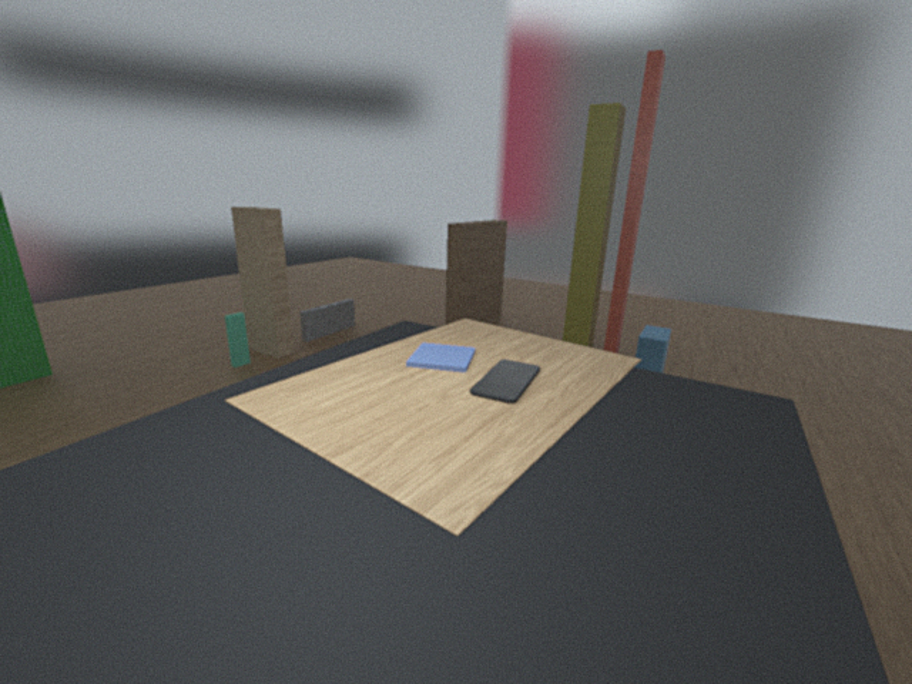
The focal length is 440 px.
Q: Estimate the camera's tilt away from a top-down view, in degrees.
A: 71 degrees
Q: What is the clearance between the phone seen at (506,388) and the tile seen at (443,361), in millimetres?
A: 37 mm
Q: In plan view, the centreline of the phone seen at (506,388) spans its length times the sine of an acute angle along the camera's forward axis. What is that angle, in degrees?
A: 65 degrees
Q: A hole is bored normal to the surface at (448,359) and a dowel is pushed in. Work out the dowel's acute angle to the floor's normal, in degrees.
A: 2 degrees
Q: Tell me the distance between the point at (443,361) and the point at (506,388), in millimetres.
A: 143 mm
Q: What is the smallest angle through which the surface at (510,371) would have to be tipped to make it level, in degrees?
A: 0 degrees
